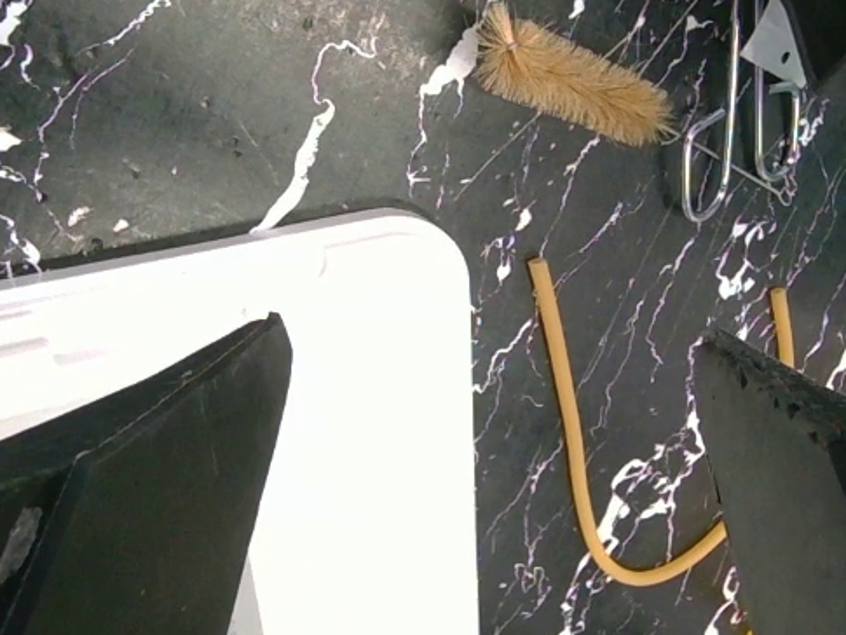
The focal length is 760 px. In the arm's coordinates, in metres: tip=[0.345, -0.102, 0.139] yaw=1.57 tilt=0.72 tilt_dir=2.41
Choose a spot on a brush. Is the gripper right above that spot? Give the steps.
Brush: at (539, 70)
Where the gripper would land: (300, 182)
Gap right in the picture ≈ 0.075 m
Gap up in the picture ≈ 0.034 m
Picture right, in the arm's axes = (cos(yaw), sin(yaw)) = (cos(1.57), sin(1.57)) = (0.001, 1.000)
Picture up, in the arm's axes = (-sin(yaw), cos(yaw)) = (-1.000, 0.001)
Move = gap right × picture right + gap up × picture up = 0.075 × (0.001, 1.000) + 0.034 × (-1.000, 0.001) = (-0.034, 0.075) m
New position = tip + move = (0.345, -0.102) + (-0.034, 0.075) = (0.311, -0.027) m
Distance to move = √((-0.034)² + 0.075²) = 0.082 m
Lined up (within 0.02 m)? 0.082 ≥ 0.02, so no
